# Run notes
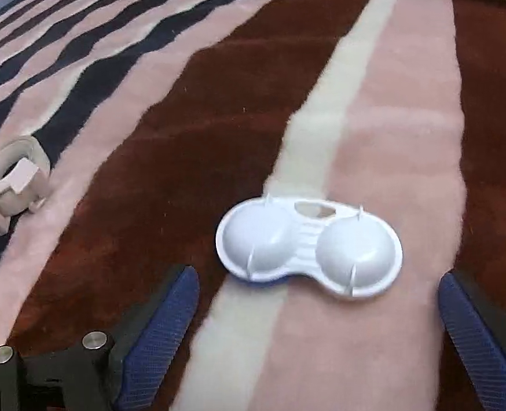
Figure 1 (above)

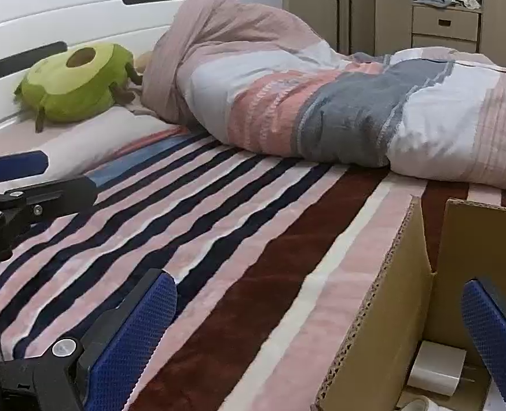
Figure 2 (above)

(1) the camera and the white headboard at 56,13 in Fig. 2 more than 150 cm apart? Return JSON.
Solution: {"estimate": false}
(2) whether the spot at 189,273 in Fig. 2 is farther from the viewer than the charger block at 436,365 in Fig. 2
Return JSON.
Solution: {"estimate": true}
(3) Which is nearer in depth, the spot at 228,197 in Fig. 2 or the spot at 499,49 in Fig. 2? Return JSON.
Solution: {"estimate": "spot at 228,197 in Fig. 2"}
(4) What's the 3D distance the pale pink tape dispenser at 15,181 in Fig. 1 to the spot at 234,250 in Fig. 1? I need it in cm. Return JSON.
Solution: {"estimate_cm": 11.1}
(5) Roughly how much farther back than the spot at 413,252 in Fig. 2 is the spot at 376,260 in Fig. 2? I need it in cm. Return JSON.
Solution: {"estimate_cm": 21.1}
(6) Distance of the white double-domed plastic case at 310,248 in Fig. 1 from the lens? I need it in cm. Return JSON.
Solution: {"estimate_cm": 11.5}
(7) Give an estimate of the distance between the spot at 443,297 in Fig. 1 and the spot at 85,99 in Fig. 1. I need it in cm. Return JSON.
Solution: {"estimate_cm": 20.5}
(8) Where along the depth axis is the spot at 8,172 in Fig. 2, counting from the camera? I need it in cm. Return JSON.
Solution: {"estimate_cm": 22.8}
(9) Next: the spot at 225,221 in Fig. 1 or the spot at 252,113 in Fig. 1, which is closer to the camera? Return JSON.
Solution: {"estimate": "spot at 225,221 in Fig. 1"}
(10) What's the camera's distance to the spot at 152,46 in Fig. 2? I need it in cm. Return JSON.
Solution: {"estimate_cm": 131.8}
